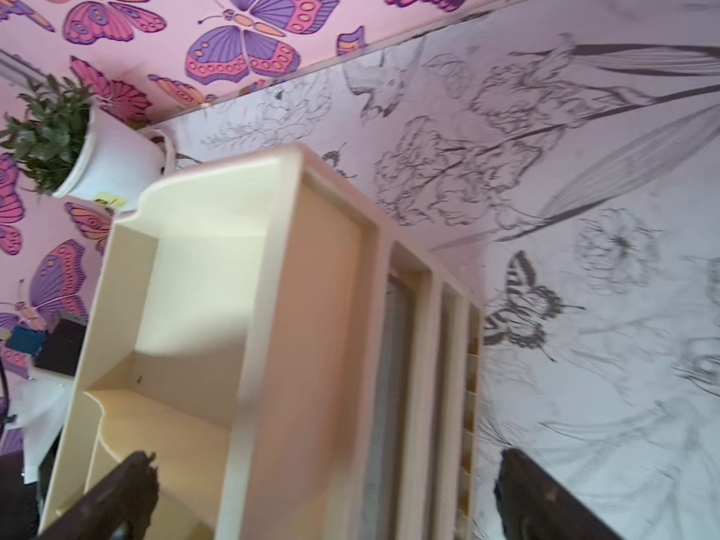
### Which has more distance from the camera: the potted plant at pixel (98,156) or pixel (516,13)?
The potted plant at pixel (98,156).

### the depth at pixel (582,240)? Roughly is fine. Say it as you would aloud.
Three hundred sixteen millimetres.

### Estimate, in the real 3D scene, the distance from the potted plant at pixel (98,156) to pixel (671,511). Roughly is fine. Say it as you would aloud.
Seven hundred twenty-six millimetres.

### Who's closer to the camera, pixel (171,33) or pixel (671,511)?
Pixel (671,511).

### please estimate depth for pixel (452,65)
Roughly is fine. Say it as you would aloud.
Four hundred five millimetres.

